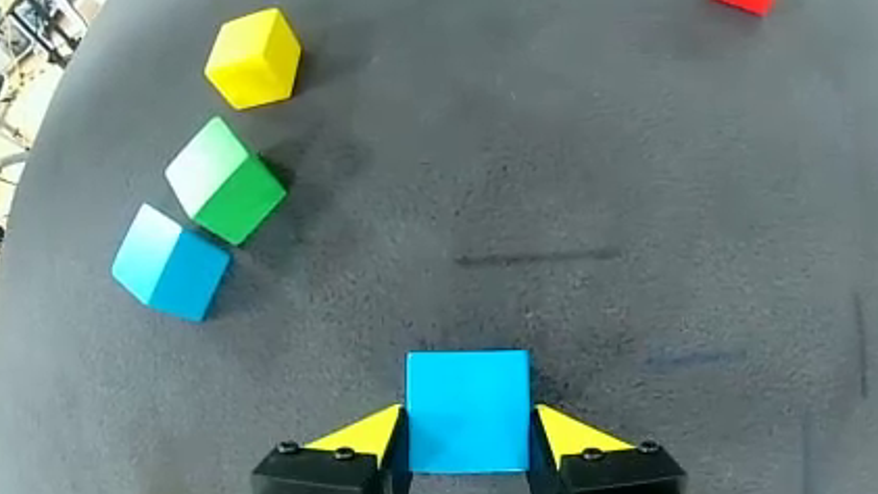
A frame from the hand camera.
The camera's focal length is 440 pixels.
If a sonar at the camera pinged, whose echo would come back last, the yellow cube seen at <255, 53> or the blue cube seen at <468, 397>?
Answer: The yellow cube
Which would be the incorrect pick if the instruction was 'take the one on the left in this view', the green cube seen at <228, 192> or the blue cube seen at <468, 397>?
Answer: The blue cube
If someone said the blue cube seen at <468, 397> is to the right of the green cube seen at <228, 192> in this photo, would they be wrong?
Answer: No
